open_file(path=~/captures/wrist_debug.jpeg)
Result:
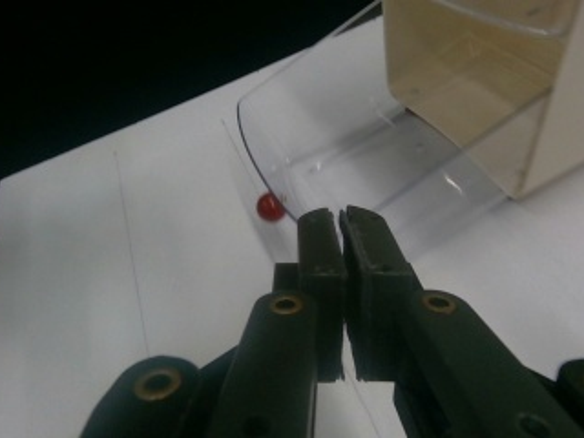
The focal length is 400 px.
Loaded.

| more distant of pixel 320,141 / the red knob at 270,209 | pixel 320,141 |
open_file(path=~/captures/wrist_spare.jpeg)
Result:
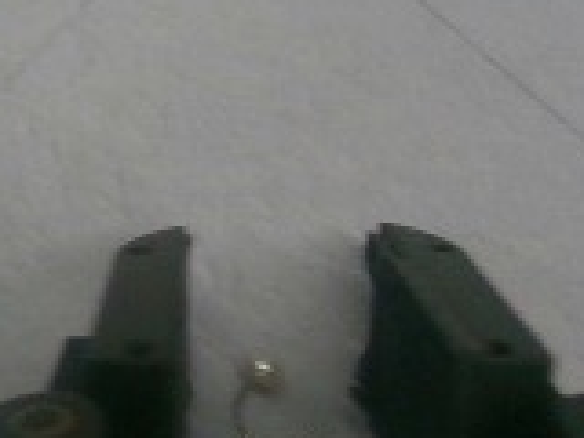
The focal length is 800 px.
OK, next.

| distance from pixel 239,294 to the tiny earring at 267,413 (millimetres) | 17 |
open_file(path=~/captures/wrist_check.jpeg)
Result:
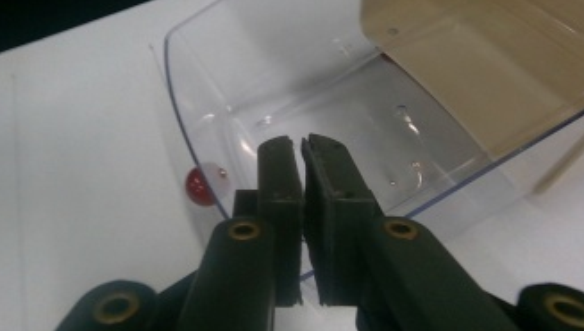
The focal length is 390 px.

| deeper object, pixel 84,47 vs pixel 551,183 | pixel 84,47 |
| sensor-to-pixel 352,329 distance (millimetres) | 151 |
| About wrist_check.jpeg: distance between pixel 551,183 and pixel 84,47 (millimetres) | 276 |
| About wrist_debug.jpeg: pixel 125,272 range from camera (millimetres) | 255 |
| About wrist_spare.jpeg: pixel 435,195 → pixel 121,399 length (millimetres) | 61 |
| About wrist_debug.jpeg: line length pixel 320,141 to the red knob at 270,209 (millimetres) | 91 |
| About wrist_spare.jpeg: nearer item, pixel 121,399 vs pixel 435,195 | pixel 121,399 |
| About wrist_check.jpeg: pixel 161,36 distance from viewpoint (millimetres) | 256 |
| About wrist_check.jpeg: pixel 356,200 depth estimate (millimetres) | 77 |
